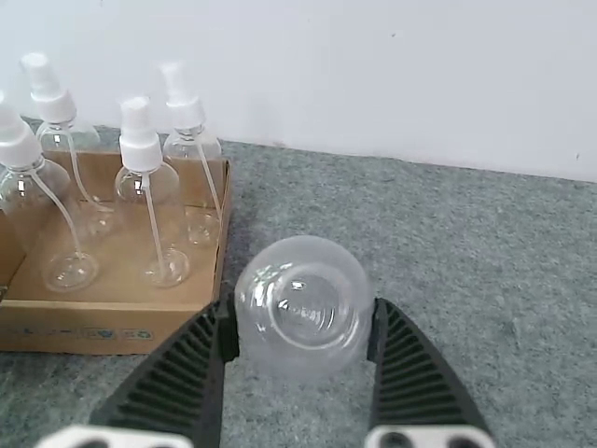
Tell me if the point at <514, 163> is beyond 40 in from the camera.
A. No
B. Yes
A. No
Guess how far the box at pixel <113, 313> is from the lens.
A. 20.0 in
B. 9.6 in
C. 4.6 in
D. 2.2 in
B. 9.6 in
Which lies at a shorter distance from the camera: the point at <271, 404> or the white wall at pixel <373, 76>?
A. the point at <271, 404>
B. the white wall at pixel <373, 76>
A. the point at <271, 404>
